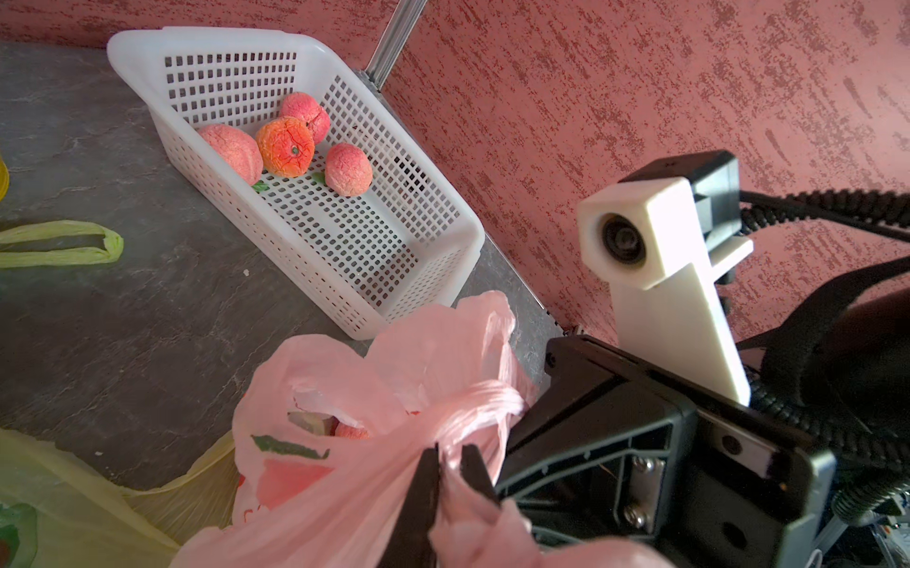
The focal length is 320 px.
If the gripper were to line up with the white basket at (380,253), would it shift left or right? Left
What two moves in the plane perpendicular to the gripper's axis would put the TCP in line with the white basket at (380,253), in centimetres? Left by 10.3 cm, down by 8.7 cm
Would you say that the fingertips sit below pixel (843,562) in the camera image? No
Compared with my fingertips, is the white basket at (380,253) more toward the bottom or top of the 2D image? Top
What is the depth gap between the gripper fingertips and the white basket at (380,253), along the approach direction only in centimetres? ~37.0 cm
